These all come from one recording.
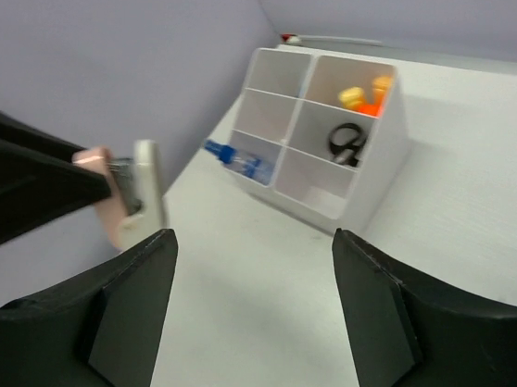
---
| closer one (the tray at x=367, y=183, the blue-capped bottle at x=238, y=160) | the tray |
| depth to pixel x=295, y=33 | 67 cm |
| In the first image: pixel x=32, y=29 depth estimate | 43 cm |
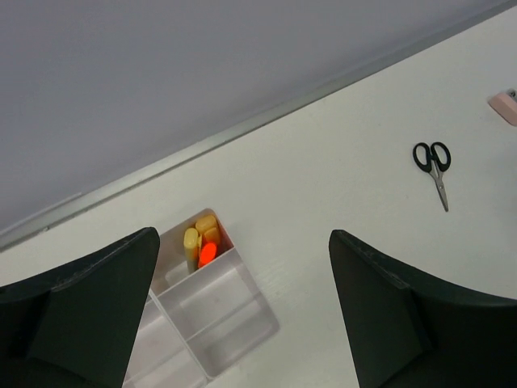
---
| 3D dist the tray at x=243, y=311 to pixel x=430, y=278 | 36 cm |
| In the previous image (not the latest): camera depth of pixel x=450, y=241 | 37 cm |
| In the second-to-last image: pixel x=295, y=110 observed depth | 40 cm |
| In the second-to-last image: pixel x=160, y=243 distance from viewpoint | 13 cm |
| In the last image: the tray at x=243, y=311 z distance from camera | 42 cm |
